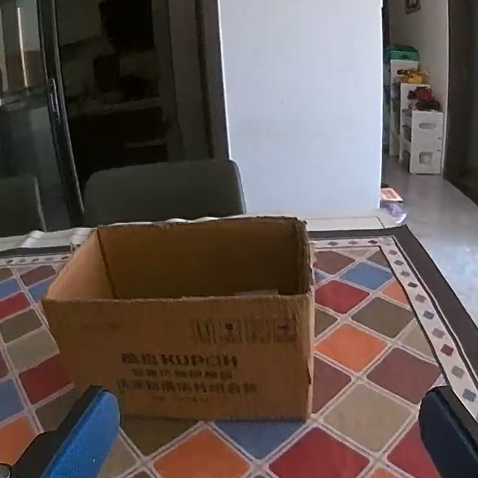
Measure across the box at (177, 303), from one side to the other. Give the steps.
Real size ≈ 20.1 cm
Opposite edges: (177, 222), (178, 418)
Size in pixels = sqrt((178 - 177)^2 + (418 - 222)^2) = 196 px
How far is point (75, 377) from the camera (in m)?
0.35
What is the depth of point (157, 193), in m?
0.86
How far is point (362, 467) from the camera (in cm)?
32.3
